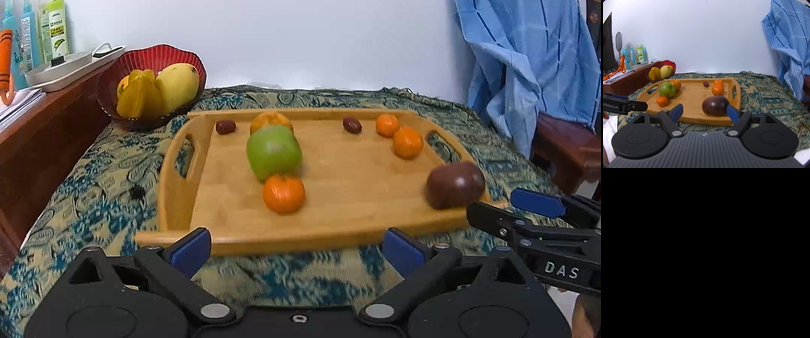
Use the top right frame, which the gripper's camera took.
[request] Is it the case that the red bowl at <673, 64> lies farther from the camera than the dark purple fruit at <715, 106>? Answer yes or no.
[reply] Yes.
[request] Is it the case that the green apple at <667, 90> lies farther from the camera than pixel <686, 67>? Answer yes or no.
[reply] No.
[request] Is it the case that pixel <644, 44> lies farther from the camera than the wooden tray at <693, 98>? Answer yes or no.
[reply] Yes.
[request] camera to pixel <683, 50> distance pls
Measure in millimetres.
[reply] ~728 millimetres.
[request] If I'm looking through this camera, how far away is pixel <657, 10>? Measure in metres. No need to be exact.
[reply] ~0.63 metres.
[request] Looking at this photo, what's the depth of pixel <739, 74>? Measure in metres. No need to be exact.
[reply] ~0.59 metres.
